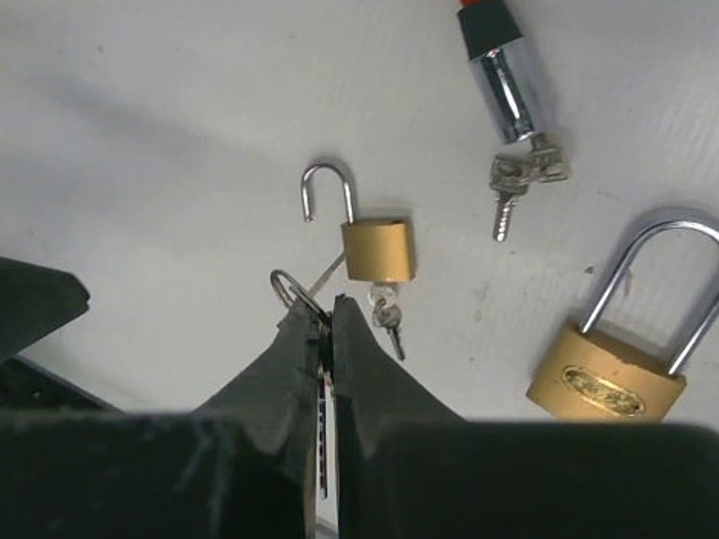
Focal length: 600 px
(1) I'd like the distance from the camera to pixel column 295, row 278.
Solution: 352 mm
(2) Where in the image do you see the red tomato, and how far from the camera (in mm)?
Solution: I can't find the red tomato in this picture.
